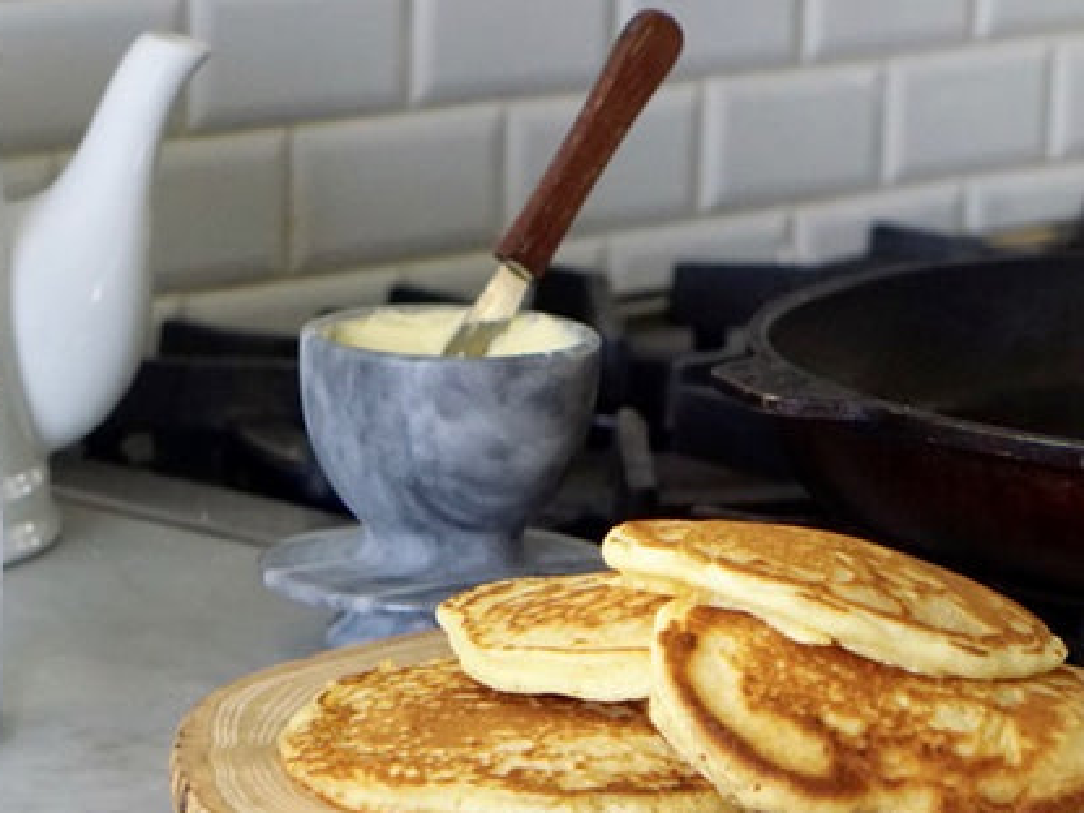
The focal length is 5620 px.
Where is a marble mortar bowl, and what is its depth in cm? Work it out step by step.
Pixel: (444, 433)
Edge pixels: (303, 423), (584, 439)
Apparent size = √((584 − 303)² + (439 − 423)²) = 281 px
True size ≈ 7.0 cm
Depth = focal length × true size ÷ apparent size = 5620 × 7.0 ÷ 281 = 140.0 cm
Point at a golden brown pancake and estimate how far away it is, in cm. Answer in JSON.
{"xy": [882, 733], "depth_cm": 121.8}
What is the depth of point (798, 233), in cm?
190.9
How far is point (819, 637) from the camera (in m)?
1.24
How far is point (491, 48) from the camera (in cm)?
177.2
